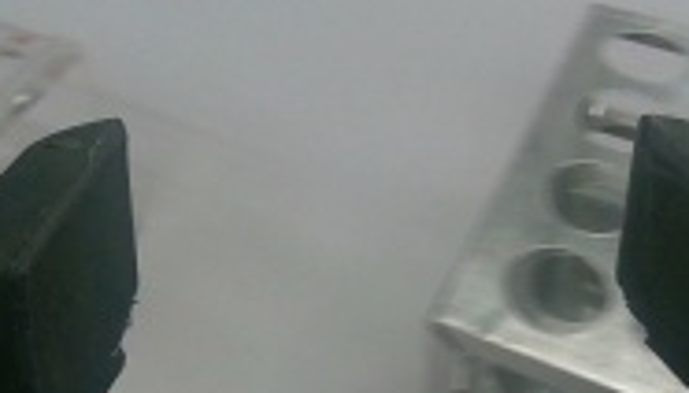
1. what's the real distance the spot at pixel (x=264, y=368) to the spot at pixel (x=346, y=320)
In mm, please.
Close to 27 millimeters.
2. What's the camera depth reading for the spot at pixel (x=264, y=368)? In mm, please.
Depth: 219 millimeters.
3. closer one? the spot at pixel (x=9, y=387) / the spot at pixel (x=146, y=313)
The spot at pixel (x=9, y=387), it seems.
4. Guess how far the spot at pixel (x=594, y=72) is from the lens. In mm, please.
183 millimeters.
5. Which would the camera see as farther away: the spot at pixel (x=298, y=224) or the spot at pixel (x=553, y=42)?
The spot at pixel (x=553, y=42), by depth.
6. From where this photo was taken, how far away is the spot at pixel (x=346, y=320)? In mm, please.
About 228 millimeters from the camera.
